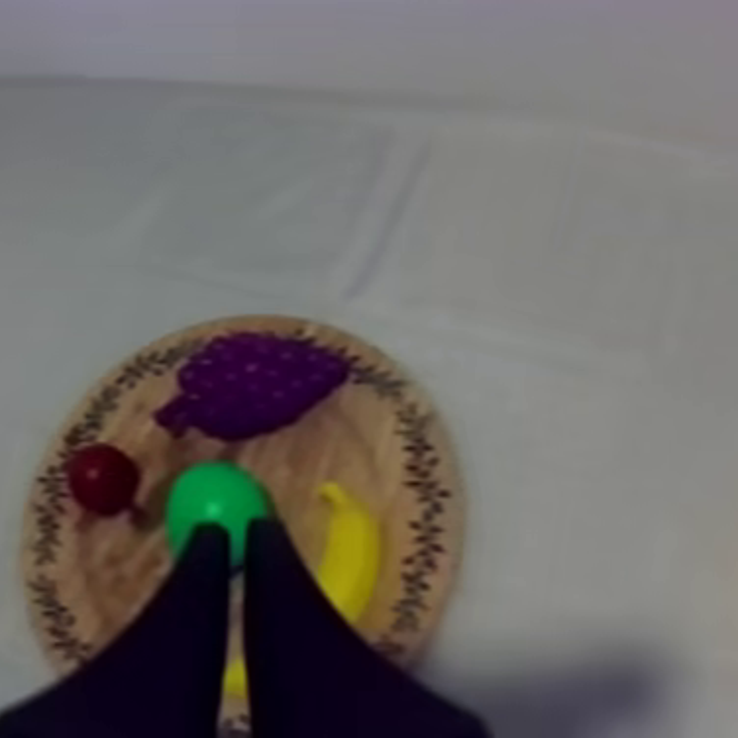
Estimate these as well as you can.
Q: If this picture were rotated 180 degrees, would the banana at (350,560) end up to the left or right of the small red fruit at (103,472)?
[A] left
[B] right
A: A
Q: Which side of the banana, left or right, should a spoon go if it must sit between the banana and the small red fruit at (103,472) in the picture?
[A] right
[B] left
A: B
